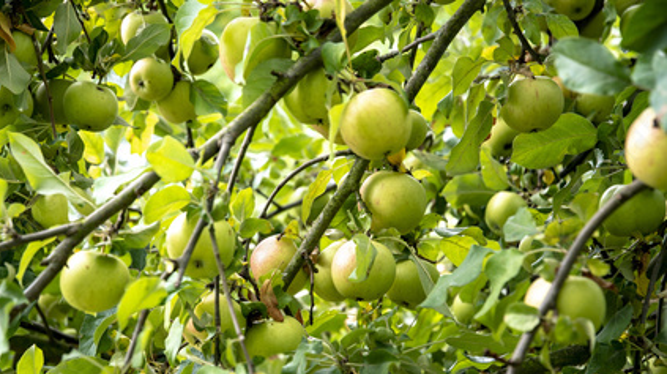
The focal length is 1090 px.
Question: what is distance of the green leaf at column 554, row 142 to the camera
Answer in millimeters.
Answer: 1074 millimeters.

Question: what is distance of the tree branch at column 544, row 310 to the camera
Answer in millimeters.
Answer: 755 millimeters.

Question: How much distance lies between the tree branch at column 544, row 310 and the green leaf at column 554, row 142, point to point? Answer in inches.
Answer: They're about 14.3 inches apart.

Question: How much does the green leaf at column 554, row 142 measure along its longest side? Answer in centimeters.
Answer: Somewhere around 8.7 centimeters.

